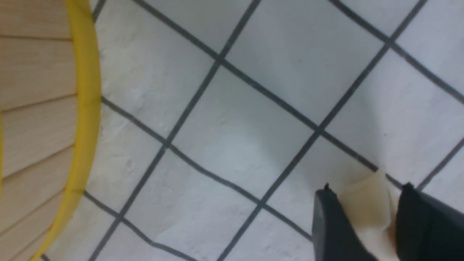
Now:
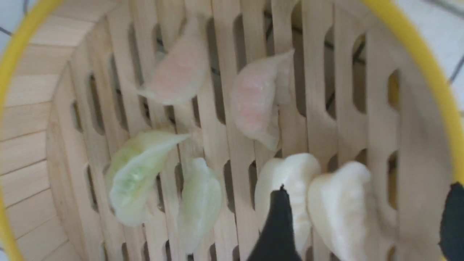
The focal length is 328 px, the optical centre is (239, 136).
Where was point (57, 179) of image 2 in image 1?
out of view
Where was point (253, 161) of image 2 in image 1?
out of view
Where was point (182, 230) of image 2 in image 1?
out of view
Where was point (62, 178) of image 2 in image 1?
out of view
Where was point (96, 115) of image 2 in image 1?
out of view
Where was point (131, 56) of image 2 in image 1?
out of view
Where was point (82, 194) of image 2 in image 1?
out of view
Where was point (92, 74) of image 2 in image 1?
out of view
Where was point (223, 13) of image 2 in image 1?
out of view
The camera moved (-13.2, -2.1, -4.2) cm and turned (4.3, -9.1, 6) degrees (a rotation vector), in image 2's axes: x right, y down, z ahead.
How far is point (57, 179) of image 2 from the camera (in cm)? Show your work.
In image 1: out of view, so can't triangulate
Depth by eye ≈ 19.9 cm
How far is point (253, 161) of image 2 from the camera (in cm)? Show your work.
In image 1: out of view, so can't triangulate
Depth by eye ≈ 17.2 cm
